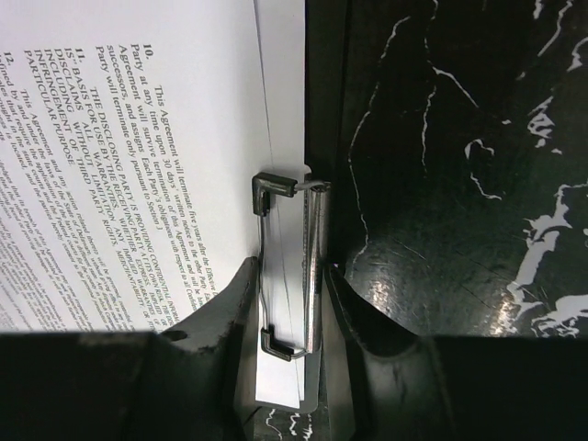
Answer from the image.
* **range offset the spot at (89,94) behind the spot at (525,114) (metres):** 0.026
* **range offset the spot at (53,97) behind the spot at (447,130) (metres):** 0.022
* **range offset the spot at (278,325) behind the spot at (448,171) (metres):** 0.058
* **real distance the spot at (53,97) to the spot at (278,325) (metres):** 0.132
